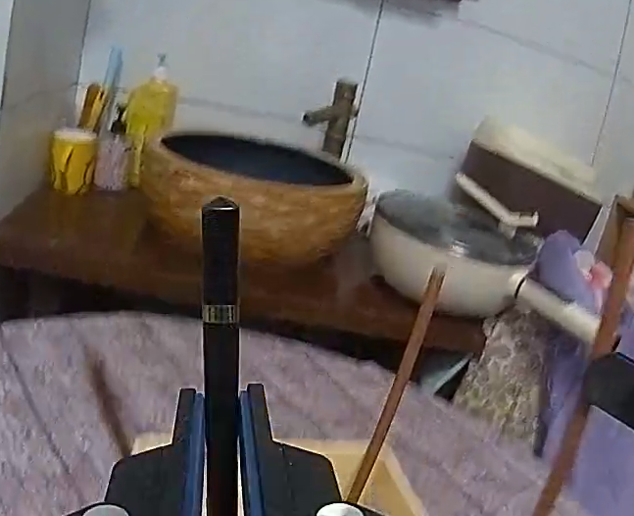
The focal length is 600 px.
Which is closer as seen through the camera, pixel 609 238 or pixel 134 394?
pixel 134 394

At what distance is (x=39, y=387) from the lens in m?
0.516

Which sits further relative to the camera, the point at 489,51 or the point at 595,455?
the point at 489,51

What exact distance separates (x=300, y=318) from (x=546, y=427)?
0.440m

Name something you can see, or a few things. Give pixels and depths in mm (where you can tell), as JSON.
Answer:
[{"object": "black chopstick", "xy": [221, 278]}, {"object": "cream slotted basket", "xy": [383, 467], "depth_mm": 319}]

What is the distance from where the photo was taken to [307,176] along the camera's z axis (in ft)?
3.630

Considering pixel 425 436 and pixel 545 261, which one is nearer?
pixel 425 436

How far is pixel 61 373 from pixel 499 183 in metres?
0.836

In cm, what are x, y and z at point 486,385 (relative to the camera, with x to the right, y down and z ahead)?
(27.9, 20.3, 93.6)

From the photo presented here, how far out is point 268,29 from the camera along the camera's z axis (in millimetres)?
1154

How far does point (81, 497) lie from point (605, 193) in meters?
1.348

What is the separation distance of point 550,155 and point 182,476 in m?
1.140

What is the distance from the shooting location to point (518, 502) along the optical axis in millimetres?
545

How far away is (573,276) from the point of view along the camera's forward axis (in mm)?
899

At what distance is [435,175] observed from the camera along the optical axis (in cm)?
130.0

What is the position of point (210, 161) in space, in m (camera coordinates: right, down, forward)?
(-0.194, -0.178, 1.084)

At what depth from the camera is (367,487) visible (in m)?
0.322

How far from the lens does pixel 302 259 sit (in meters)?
0.935
